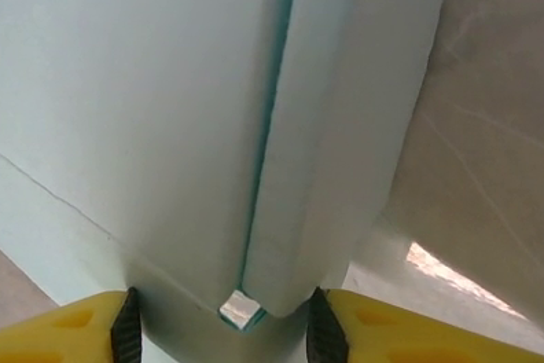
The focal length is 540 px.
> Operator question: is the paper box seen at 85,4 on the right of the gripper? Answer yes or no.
no
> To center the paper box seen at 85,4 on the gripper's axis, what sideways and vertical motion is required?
Move the gripper 20 millimeters to the left and 53 millimeters up.
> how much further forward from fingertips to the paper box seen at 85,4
It's 7 millimeters.
